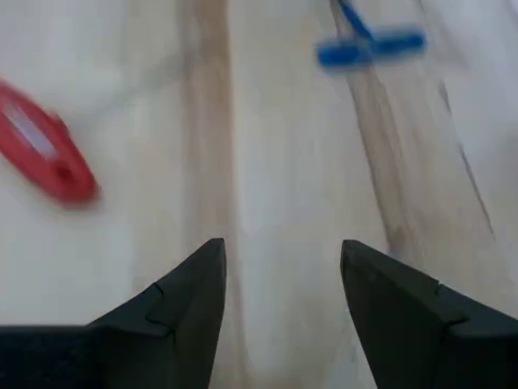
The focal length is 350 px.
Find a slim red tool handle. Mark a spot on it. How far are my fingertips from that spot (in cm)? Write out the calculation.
Where the fingertips would meet: pixel (287, 255), depth ≈ 10.9 cm
Slim red tool handle: pixel (28, 134), depth ≈ 14.3 cm
Ahead = object depth − fingertip depth = 14.3 − 10.9 = 3.4 cm
Right of the fingertips ≈ -10.4 cm
Down from the fingertips ≈ -4.4 cm
Straight-line distance = √(ahead² + right² + down²) = √(3.4² + (-10.4)² + (-4.4)²) = 11.8 cm
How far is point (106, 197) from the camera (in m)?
0.15
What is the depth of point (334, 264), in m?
0.15
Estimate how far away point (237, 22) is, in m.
0.21
